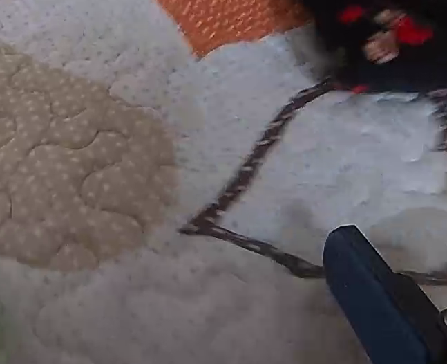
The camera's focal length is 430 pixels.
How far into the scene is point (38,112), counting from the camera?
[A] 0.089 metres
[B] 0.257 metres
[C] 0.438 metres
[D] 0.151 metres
D
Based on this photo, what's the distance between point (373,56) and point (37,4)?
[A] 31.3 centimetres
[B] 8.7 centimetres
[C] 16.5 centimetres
C
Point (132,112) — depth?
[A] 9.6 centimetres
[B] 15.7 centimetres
B
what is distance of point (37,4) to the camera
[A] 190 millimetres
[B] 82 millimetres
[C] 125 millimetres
A
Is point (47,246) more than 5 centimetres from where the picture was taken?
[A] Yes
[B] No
A
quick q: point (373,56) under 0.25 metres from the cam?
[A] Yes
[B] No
A
